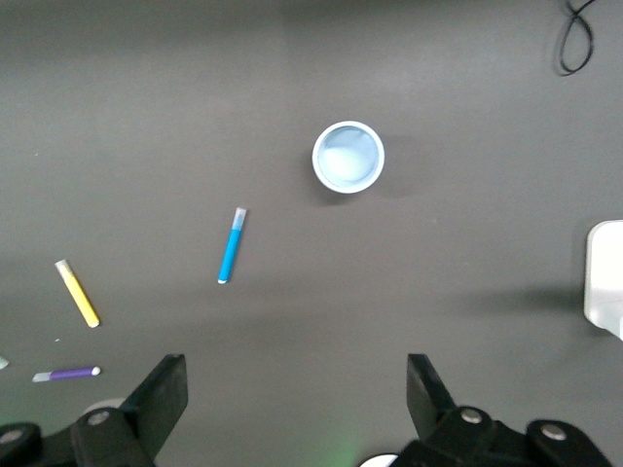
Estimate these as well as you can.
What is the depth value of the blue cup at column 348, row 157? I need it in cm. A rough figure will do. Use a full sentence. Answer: The camera sees the blue cup at column 348, row 157 at a depth of 57 centimeters.
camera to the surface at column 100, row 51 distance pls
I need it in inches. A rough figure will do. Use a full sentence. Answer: From where the picture was taken, the surface at column 100, row 51 is about 23 inches away.
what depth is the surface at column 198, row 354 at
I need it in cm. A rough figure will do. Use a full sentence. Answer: The surface at column 198, row 354 has a depth from the camera of 68 centimeters.
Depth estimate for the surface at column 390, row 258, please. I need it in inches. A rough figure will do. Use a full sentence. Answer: The camera is separated from the surface at column 390, row 258 by 24 inches.
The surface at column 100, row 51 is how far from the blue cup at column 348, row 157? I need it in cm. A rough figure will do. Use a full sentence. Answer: The 3D distance between the blue cup at column 348, row 157 and the surface at column 100, row 51 comes to 42 centimeters.
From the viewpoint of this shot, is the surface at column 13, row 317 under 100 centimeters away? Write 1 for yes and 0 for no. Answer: 1
